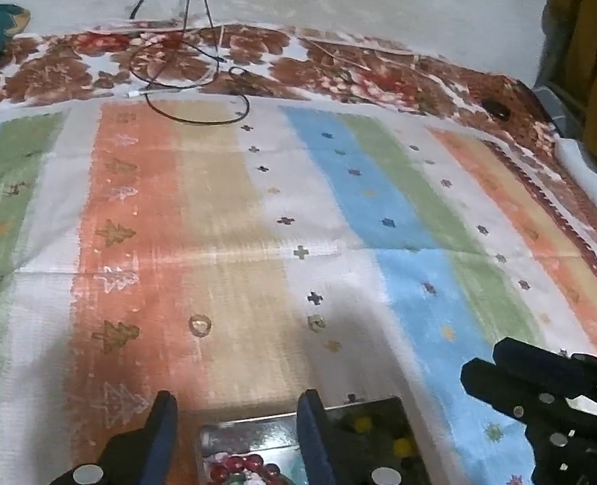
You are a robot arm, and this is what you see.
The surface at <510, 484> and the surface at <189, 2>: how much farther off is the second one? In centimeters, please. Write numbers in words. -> Fifty-seven centimetres
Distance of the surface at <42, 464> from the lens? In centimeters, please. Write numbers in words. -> Twenty centimetres
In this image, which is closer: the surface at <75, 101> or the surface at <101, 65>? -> The surface at <75, 101>
